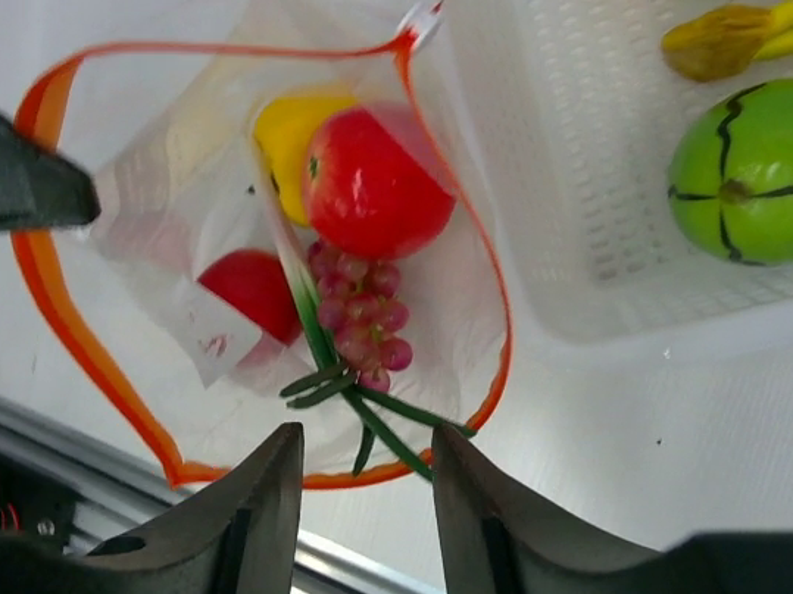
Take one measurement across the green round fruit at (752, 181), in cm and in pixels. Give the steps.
Real size ≈ 7.8 cm
Opposite edges: (752, 87), (752, 265)
Size in pixels = 265 − 87 = 178 px
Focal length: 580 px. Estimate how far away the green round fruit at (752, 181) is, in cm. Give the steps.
Depth = focal length × real size ÷ size in pixels = 580 × 7.8 ÷ 178 = 25.4 cm
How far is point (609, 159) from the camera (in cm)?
33.8
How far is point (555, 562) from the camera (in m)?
0.06
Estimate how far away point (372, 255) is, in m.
0.30
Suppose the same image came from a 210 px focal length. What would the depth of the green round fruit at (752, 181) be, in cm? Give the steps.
Depth = focal length × real size ÷ size in pixels = 210 × 7.8 ÷ 178 = 9.2 cm
